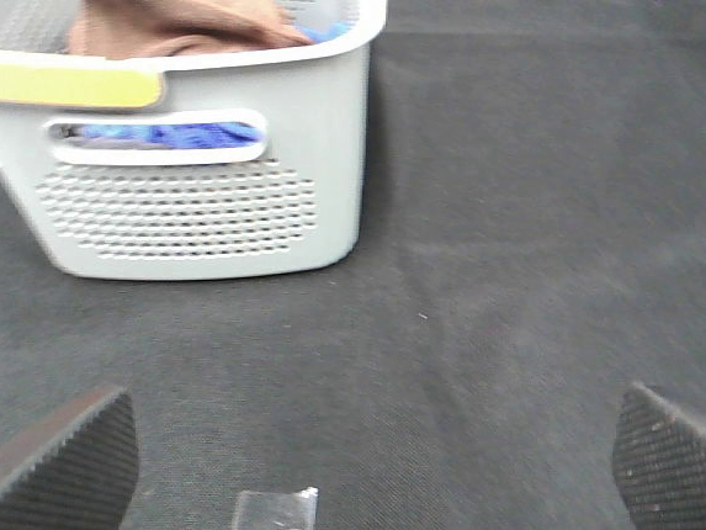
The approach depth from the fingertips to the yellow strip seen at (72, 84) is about 7.2 inches.
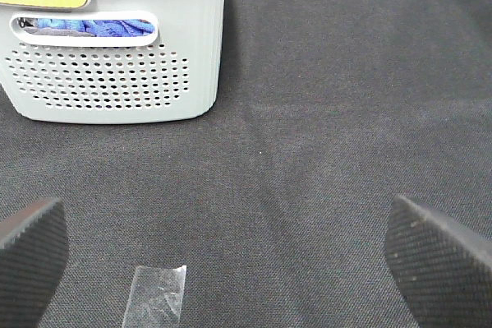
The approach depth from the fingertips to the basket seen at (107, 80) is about 10.2 inches.
